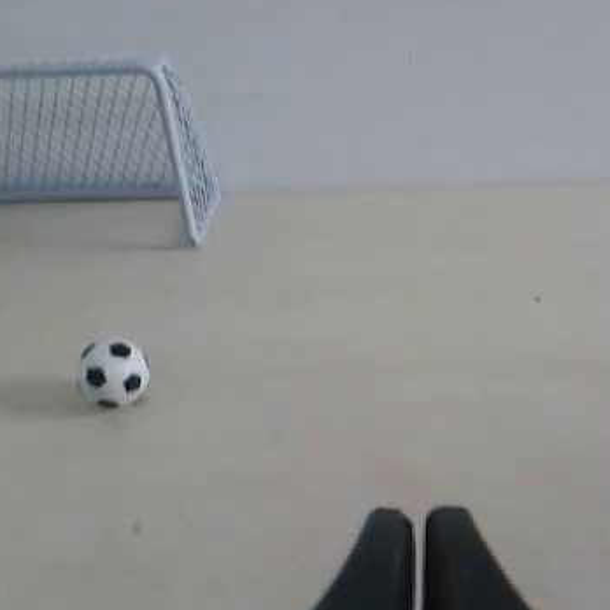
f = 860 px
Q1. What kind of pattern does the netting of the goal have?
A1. The netting has a crisscross mesh pattern.

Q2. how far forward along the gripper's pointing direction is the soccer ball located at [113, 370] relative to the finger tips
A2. 30.4 centimetres from the fingertips.

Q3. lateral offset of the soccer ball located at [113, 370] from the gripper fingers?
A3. Roughly 15.5 centimetres to the left.

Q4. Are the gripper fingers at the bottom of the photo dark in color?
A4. Yes, the gripper fingers are dark.

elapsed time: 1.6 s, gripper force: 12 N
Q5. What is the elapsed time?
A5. The elapsed time is 1.6 s.

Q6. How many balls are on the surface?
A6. There is one ball on the surface.

